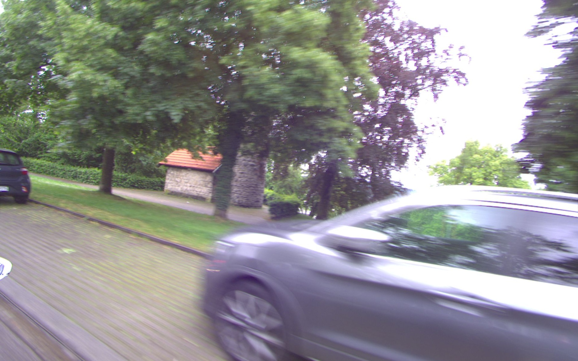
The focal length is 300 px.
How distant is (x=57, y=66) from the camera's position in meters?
6.13

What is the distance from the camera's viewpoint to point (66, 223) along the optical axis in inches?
265

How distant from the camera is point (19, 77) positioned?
10163mm

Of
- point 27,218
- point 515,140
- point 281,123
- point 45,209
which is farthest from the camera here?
point 281,123

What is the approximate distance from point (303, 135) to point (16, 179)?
8.03 metres

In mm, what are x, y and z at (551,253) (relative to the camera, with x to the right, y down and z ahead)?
(1415, 338, 1610)

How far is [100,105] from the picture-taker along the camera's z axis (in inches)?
282

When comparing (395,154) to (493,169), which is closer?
(395,154)

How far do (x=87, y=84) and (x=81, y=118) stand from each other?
1.24 metres

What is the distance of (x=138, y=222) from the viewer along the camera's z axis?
732cm

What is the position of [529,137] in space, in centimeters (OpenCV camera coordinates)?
(571, -117, 709)

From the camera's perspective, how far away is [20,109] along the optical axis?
12.0 m

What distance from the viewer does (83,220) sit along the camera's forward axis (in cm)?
728

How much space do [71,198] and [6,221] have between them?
422 centimetres

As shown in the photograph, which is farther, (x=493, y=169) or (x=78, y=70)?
(x=493, y=169)

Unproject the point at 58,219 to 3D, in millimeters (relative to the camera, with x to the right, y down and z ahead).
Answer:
(-5547, 718, 7101)

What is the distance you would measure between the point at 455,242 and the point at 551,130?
221 inches

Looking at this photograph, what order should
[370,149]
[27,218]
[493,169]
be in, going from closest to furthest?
1. [27,218]
2. [370,149]
3. [493,169]

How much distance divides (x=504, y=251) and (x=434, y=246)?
1251 mm

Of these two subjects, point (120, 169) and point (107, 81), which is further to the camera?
point (120, 169)

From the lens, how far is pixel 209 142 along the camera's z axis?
14.3 meters

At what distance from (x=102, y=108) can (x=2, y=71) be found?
5971mm

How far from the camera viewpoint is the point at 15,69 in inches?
356
